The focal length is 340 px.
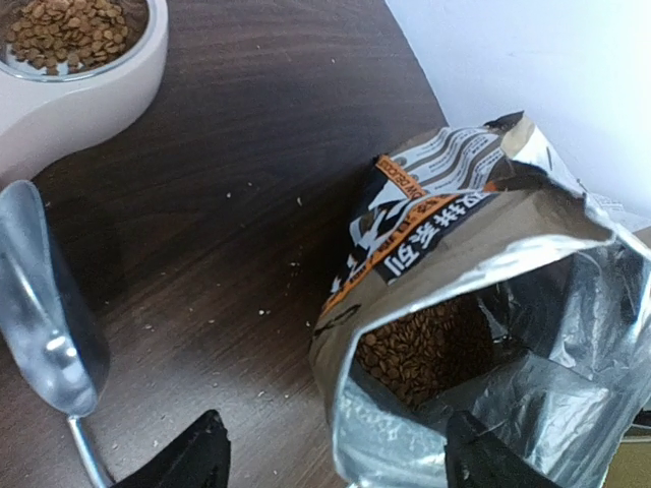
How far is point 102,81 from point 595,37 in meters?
0.656

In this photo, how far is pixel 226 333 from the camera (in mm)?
225

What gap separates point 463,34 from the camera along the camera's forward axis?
1.666ft

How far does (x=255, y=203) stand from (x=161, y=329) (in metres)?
0.119

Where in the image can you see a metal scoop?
(51,306)

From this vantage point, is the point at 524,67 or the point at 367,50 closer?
the point at 367,50

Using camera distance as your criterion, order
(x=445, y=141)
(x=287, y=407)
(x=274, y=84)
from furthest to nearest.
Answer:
(x=274, y=84) → (x=445, y=141) → (x=287, y=407)

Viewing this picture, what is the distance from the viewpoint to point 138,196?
0.647 feet

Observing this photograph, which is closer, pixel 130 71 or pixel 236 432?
pixel 236 432

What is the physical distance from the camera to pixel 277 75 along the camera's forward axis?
29.7 centimetres

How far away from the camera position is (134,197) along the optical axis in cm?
19.5

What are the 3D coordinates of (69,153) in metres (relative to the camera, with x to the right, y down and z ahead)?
(-0.166, -0.064, 0.164)

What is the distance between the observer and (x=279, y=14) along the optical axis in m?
0.313

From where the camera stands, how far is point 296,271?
0.905 ft

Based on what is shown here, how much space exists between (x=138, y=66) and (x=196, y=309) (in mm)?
159

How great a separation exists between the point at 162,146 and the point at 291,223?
0.121 metres

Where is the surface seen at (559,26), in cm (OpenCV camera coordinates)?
(37.7, -38.0, 39.9)

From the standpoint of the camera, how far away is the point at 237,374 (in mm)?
225
